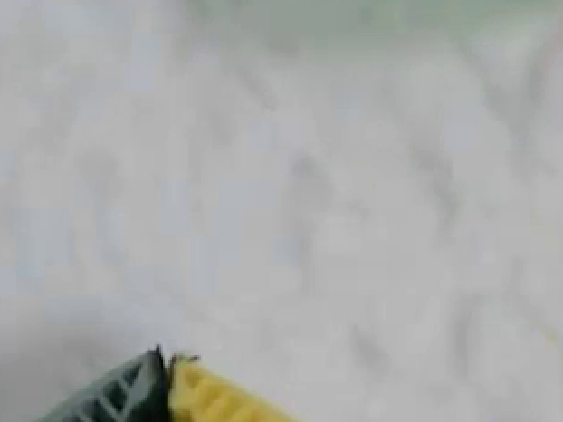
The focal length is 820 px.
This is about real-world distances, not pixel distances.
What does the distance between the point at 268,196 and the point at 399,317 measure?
0.036 meters

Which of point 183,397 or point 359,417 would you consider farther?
point 359,417

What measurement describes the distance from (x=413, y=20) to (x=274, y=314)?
65mm

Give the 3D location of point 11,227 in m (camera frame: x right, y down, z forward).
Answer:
(-0.057, 0.003, 0.170)

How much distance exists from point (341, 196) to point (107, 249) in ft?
0.162

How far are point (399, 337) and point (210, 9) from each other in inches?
3.09

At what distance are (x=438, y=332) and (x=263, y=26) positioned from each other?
0.237 feet

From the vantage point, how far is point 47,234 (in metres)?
0.169

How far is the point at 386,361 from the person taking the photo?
0.160m

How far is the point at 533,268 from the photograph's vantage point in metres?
0.161

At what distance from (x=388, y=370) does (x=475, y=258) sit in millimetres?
28

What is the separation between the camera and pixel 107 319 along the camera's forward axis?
16.5 centimetres

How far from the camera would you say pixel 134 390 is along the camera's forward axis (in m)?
0.122

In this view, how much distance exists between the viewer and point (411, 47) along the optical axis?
0.169 m

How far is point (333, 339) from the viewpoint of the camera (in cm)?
16.2

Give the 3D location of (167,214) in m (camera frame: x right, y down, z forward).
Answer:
(-0.024, 0.001, 0.168)

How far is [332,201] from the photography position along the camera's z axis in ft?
0.545

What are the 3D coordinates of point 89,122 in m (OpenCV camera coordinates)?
(-0.041, -0.019, 0.173)

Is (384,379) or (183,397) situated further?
(384,379)

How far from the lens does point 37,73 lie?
17.5 centimetres
